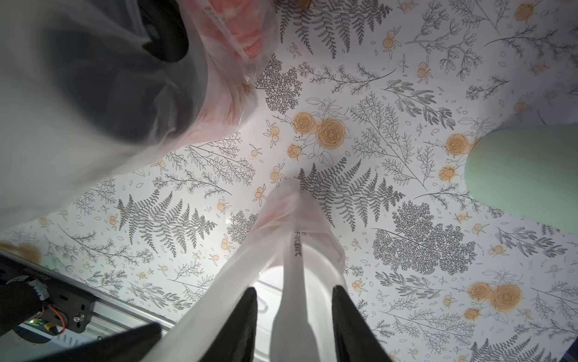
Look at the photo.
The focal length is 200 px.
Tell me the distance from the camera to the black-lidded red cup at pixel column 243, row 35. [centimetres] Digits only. 19.9
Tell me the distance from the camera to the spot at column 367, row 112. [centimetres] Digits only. 28.2
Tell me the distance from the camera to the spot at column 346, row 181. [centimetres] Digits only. 29.9
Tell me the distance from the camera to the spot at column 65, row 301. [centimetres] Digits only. 34.0
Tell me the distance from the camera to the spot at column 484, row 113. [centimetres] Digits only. 27.5
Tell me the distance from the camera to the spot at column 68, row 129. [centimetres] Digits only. 7.5
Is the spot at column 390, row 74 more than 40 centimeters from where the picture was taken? no
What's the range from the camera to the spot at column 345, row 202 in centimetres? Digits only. 30.4
